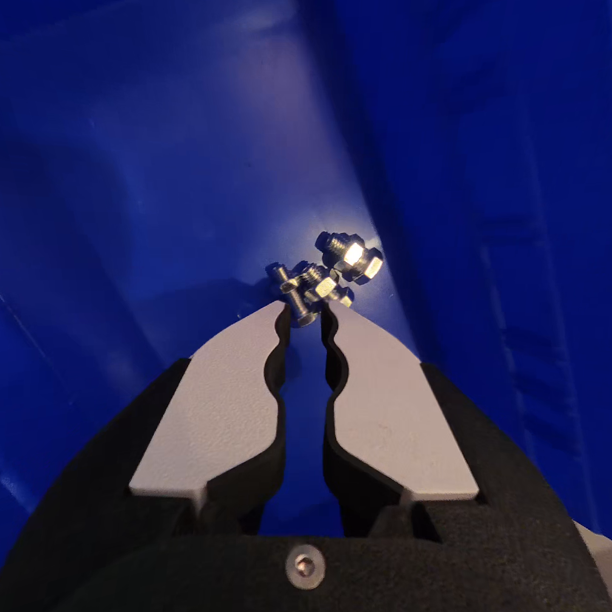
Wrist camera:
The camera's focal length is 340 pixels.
Question: Checking: how far is the surface at (551,160) from the surface at (240,293) in cm? Number only.
Answer: 12.9

Question: Which is nearer in depth, the surface at (112,28) or the surface at (602,339)?
Answer: surface at (602,339)

Question: What's the z-distance of the surface at (310,290) from the camera in cm? Number only.
Answer: 13.6

Question: Can you measure the surface at (447,554) to the surface at (602,339) in cm? Number only.
Answer: 9.5

